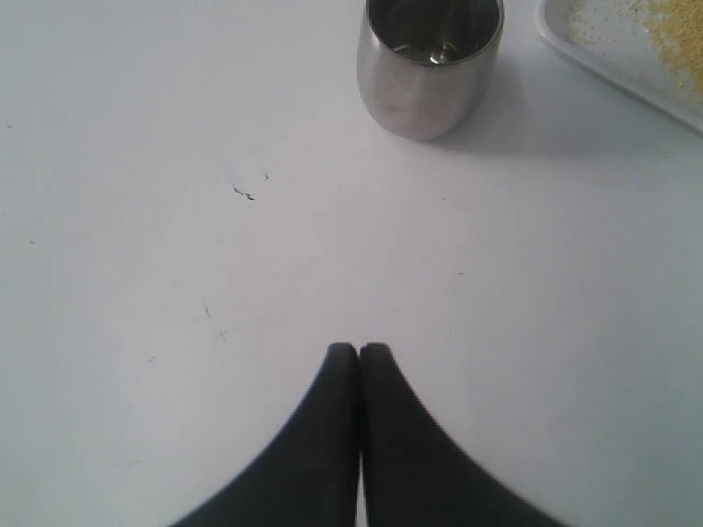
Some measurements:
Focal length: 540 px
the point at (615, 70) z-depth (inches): 14
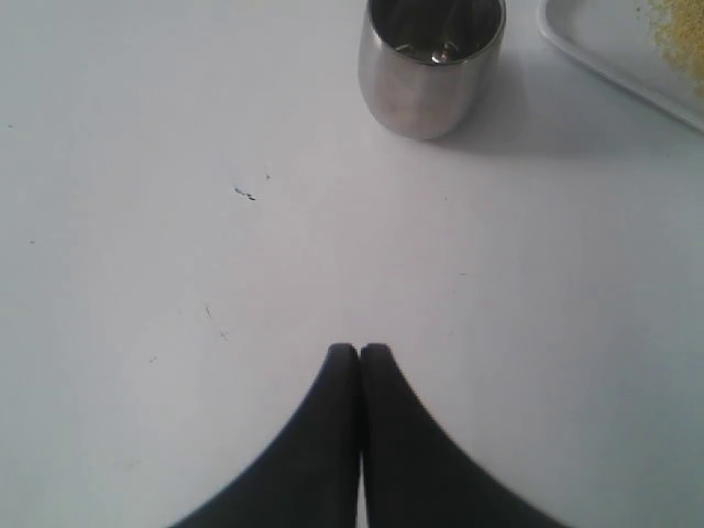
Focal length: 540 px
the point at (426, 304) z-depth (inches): 11
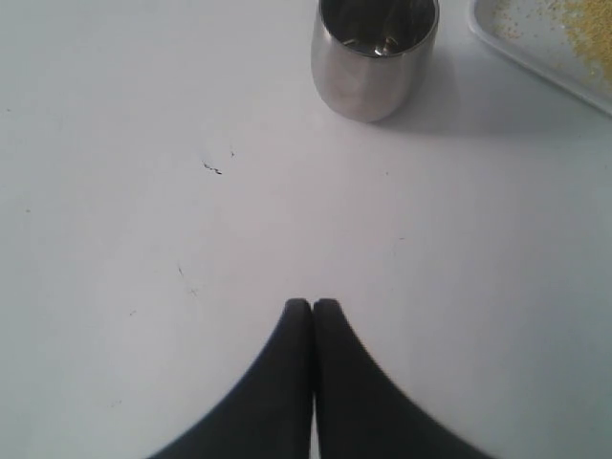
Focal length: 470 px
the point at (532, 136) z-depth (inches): 13
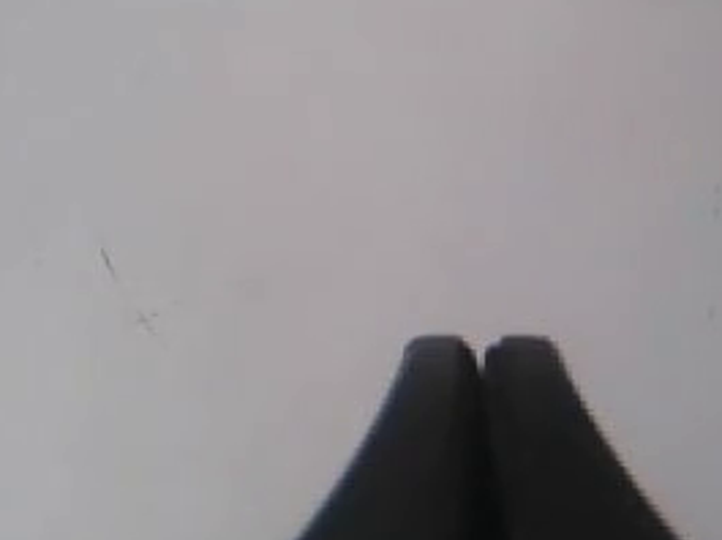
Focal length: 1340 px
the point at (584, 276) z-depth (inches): 11
